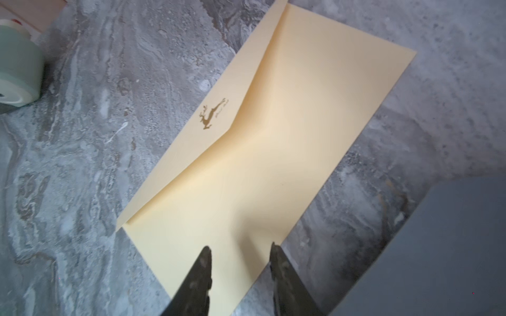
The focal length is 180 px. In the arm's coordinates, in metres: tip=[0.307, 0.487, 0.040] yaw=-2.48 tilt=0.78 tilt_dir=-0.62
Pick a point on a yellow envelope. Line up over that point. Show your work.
Yellow envelope: at (232, 184)
Spot straight below the gripper: (252, 249)
Error right in the picture ≈ -0.013 m
Error up in the picture ≈ 0.038 m
Picture right, in the arm's axes = (cos(yaw), sin(yaw)) = (cos(-2.48), sin(-2.48)) = (-0.789, -0.614)
Picture up, in the arm's axes = (-sin(yaw), cos(yaw)) = (0.614, -0.789)
Move = error right × picture right + error up × picture up = -0.013 × (-0.789, -0.614) + 0.038 × (0.614, -0.789) = (0.034, -0.022) m
New position = tip + move = (0.307, 0.487) + (0.034, -0.022) = (0.341, 0.465) m
Length of the move = √(0.034² + (-0.022)²) = 0.040 m
Already lined up (within 0.02 m)? 0.040 ≥ 0.02, so no
